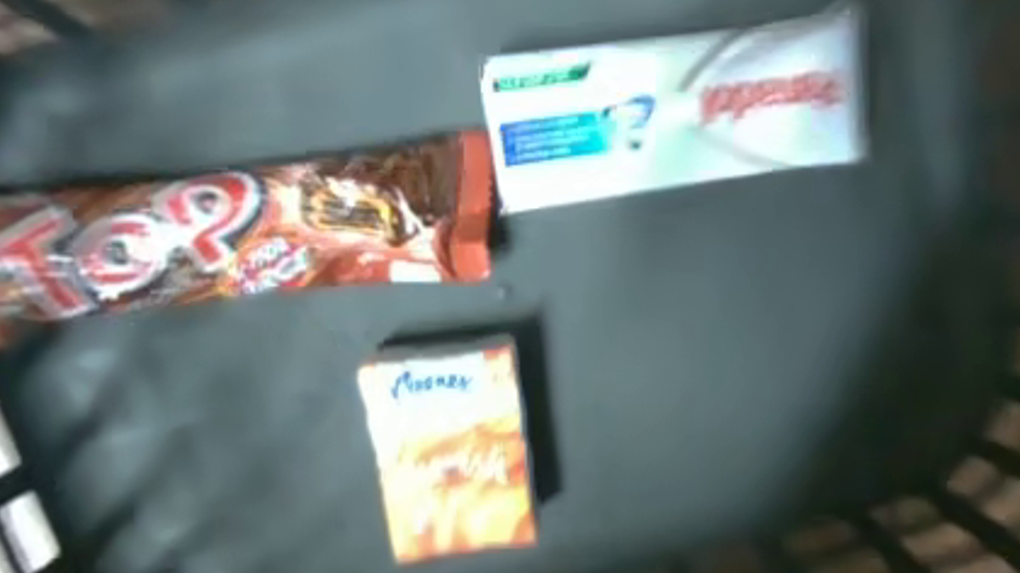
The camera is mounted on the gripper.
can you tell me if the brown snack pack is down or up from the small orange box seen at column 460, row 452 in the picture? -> Up.
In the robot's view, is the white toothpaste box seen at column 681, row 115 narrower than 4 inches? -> Yes.
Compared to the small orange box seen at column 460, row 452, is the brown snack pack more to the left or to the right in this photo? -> Left.
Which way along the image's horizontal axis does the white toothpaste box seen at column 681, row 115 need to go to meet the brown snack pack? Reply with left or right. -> Left.
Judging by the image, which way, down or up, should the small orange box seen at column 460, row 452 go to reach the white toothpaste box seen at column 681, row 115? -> Up.
